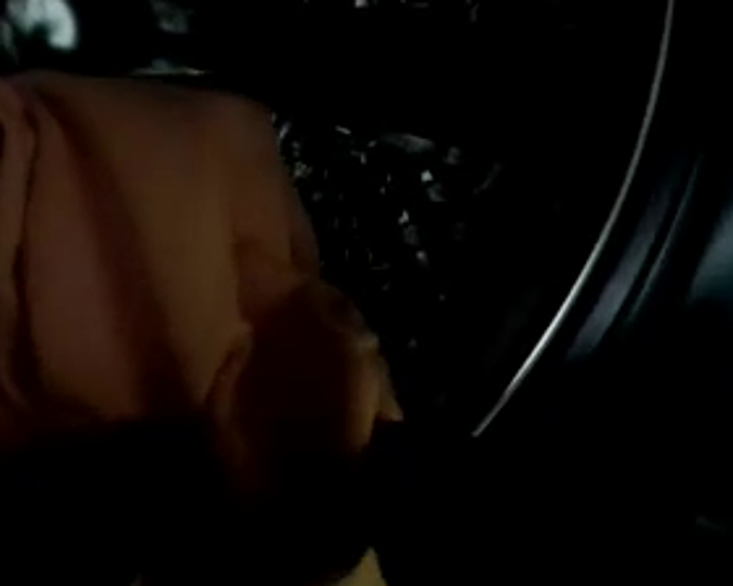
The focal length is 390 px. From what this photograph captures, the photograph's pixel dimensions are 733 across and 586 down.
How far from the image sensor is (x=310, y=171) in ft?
1.083

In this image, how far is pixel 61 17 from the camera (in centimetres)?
22.5

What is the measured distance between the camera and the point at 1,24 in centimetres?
18.8

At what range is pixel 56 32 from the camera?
0.751ft

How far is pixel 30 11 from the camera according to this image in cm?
20.2

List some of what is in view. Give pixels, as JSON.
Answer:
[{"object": "orange garment", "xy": [111, 323]}]

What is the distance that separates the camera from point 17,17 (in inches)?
7.71
